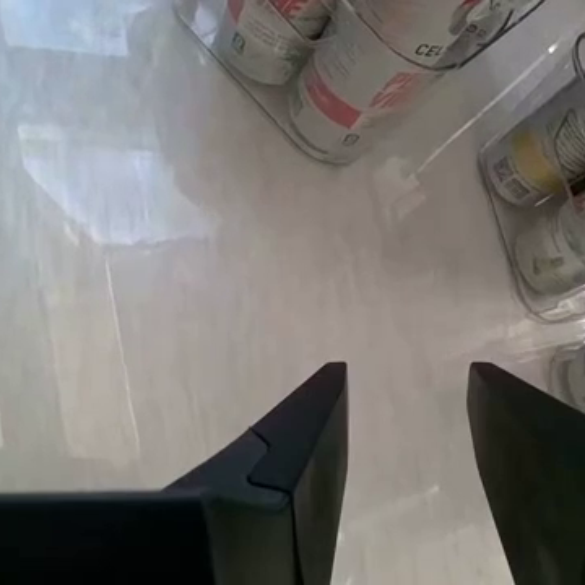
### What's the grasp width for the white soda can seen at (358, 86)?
Approximately 5.2 centimeters.

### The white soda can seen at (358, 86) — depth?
It's 26.4 centimeters away.

